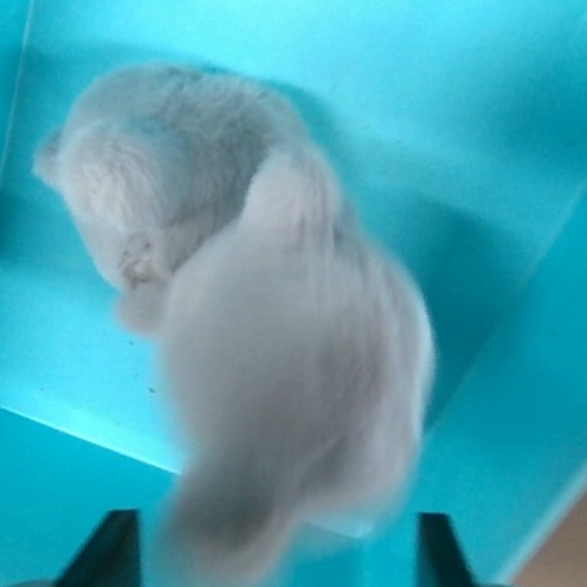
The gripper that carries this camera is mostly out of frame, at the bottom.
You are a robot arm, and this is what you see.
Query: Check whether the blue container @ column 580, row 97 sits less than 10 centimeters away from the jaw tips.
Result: no
